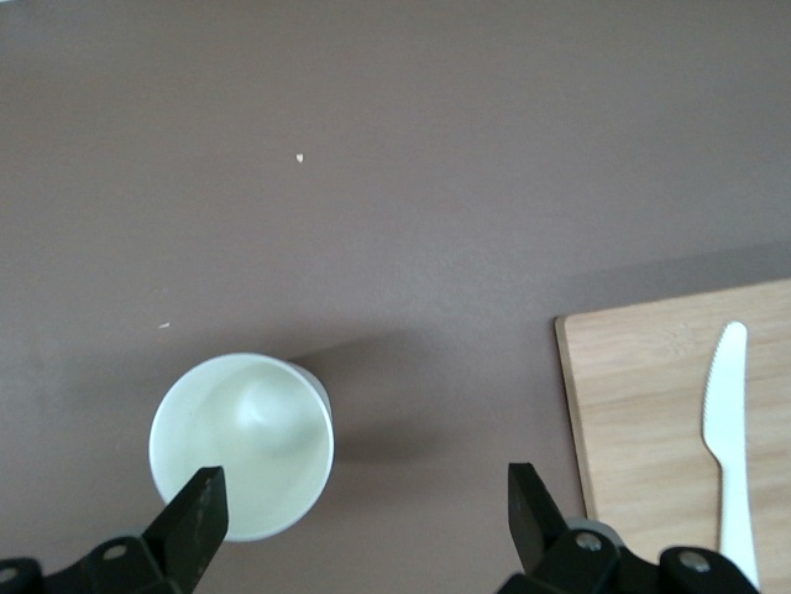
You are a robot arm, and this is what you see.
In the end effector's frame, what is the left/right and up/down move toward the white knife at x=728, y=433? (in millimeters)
197 mm to the right, 28 mm down.

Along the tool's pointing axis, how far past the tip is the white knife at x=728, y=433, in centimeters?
Around 9.8 cm.

